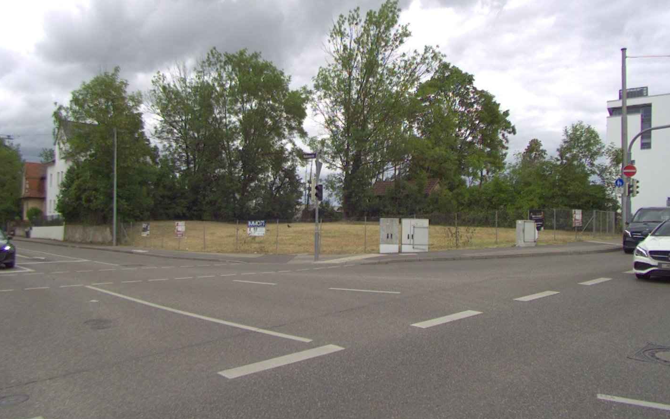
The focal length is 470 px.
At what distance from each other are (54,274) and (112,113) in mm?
26250

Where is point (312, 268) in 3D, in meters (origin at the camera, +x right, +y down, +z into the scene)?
(-0.72, 1.78, 14.85)

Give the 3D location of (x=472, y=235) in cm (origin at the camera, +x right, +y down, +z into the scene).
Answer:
(713, 131, 2502)

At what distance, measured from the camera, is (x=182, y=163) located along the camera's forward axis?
47003 millimetres

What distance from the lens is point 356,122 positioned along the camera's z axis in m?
36.8

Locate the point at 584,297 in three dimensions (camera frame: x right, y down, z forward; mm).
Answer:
(4339, 1475, 8535)

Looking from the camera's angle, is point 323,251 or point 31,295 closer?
point 31,295

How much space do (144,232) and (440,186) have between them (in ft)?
75.5

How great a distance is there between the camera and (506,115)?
162 feet

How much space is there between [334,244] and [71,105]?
23662 mm

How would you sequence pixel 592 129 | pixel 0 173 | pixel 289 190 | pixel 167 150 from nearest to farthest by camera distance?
pixel 592 129
pixel 167 150
pixel 289 190
pixel 0 173

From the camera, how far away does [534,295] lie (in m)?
8.67

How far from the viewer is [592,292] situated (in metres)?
9.15

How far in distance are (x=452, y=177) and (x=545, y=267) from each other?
31.3 m

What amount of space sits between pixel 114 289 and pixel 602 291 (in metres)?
9.46

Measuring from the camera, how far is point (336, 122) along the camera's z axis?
38.1 meters

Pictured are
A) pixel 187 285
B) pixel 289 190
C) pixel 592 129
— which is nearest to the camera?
pixel 187 285

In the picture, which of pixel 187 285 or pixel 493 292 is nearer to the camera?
pixel 493 292

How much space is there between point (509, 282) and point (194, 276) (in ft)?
24.6

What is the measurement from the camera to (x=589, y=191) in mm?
31945

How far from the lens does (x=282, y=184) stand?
47855 mm

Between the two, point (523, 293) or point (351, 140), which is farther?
point (351, 140)

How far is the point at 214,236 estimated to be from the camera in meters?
29.7
